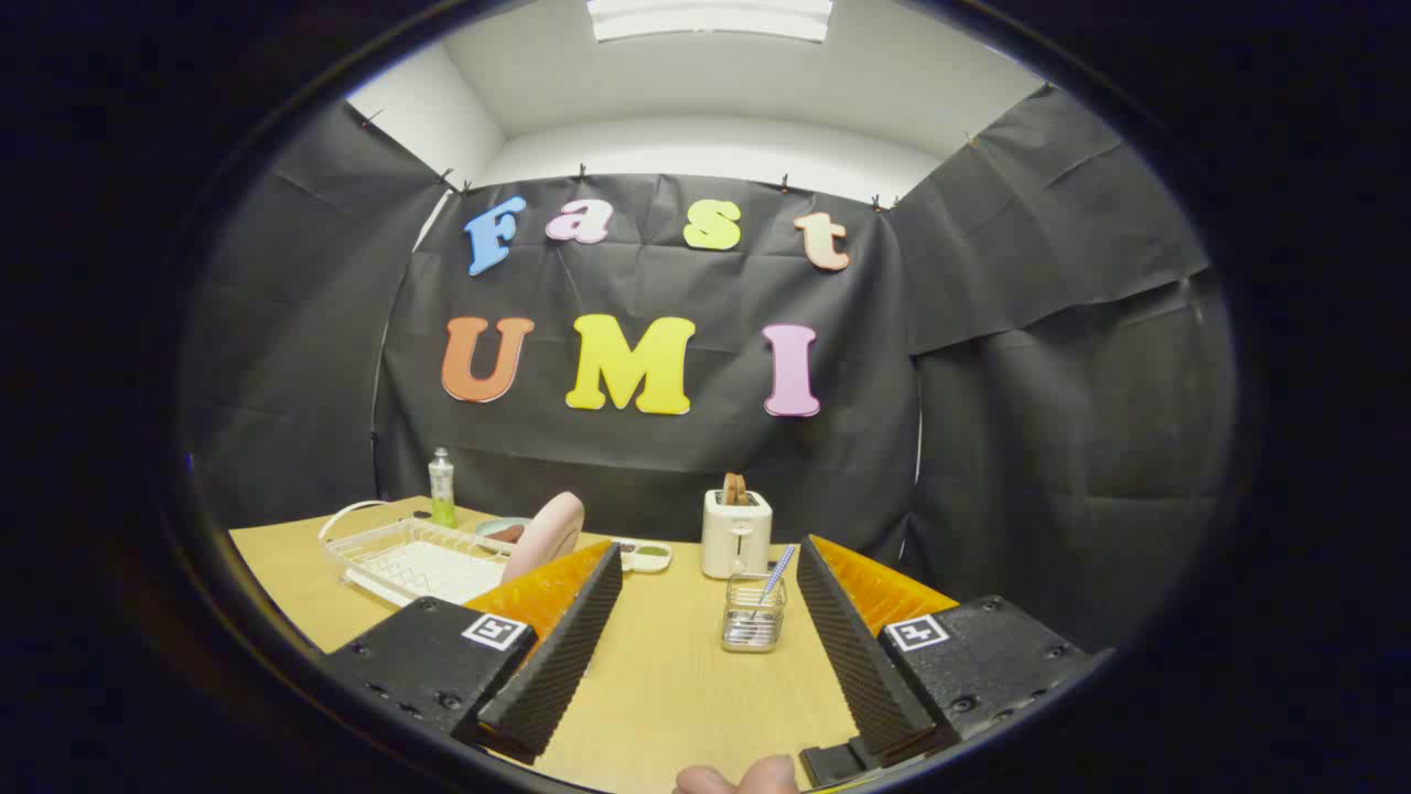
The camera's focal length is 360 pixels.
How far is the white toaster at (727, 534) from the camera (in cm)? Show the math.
Real span: about 12.1 cm
Edges: (702, 533), (770, 536)
Apparent span = sqrt((770 - 702)^2 + (536 - 533)^2) = 68 px
Distance = focal length * real span / apparent span = 360 * 12.1 / 68 = 64.1 cm
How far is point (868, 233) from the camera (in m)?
1.09
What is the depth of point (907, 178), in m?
1.16
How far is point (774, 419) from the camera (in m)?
1.00
